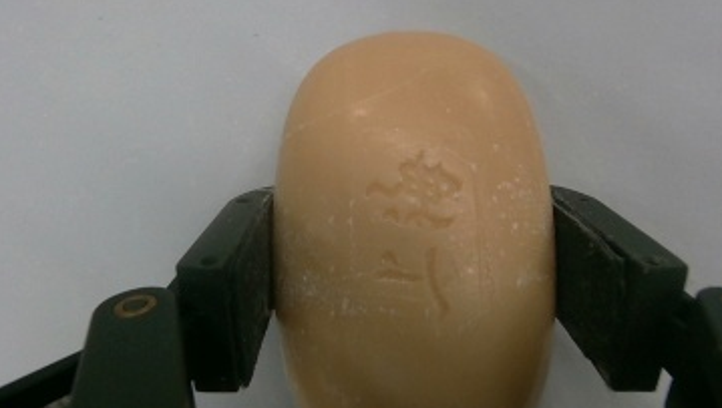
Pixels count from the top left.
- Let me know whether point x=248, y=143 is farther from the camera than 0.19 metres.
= no
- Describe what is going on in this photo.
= An orange-tan, smooth object that looks like a bar of soap sits between two dark gripper fingers. Its face has shallow markings pressed into it and some whitish specks. The background is a plain light grey surface.
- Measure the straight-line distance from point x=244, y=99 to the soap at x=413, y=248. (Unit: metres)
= 0.064
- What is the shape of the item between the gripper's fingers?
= A rounded oblong
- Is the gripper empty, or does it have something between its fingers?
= It has something between its fingers.
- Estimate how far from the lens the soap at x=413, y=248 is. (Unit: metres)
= 0.071
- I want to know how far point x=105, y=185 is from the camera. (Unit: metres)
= 0.112
